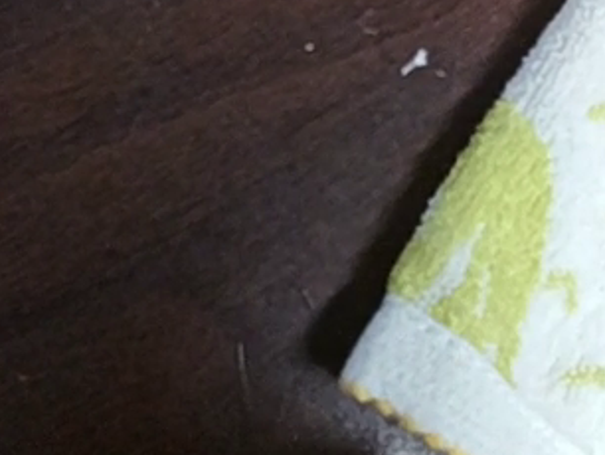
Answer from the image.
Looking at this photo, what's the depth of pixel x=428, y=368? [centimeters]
Looks like 9.3 centimeters.
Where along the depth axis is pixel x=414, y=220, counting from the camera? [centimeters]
Maybe 10.4 centimeters.
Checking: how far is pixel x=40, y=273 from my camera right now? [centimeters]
About 9.1 centimeters from the camera.
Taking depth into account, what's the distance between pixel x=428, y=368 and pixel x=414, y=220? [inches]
I get 0.9 inches.
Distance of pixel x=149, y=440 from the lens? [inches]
That's 3.7 inches.
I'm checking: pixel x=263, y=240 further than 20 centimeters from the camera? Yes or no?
No
